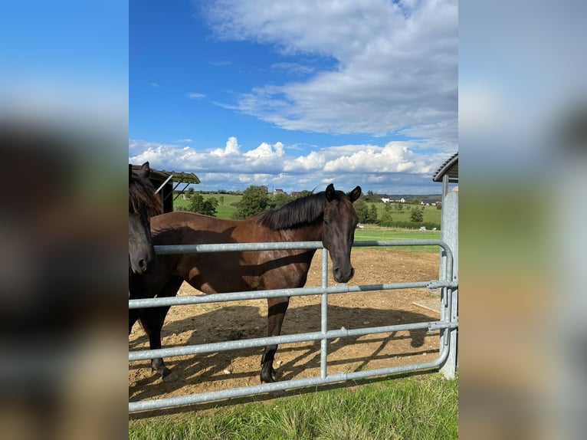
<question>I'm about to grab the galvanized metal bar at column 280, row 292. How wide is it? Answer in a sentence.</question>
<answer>It measures about 0.2 feet.</answer>
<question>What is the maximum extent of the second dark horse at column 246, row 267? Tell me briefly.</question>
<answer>7.5 feet or so.</answer>
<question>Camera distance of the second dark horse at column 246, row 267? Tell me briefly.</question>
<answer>Roughly 13.0 feet from the viewpoint.</answer>
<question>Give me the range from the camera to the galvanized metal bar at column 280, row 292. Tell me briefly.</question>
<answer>Estimated at 10.6 feet.</answer>
